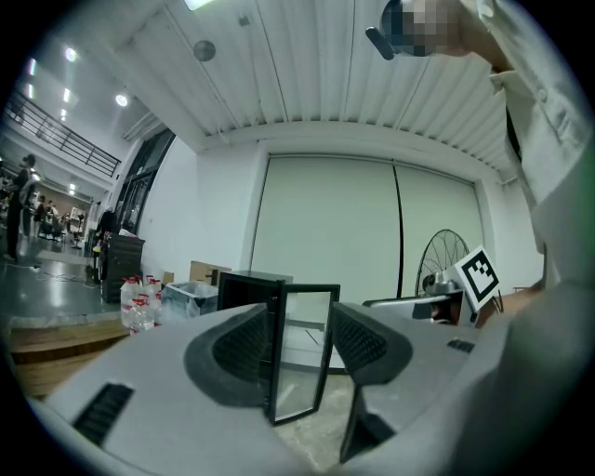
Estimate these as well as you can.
Which one is closer up, point (281, 310) or point (403, 186)?
Answer:
point (281, 310)
Tell me the distance from the camera to point (345, 276).
Answer:
142 centimetres
the depth at point (350, 175)?
Answer:
164 centimetres
What's the depth to point (336, 244)?
Answer:
150 centimetres
What's the distance to point (180, 178) from the camera position?
Answer:
180 centimetres
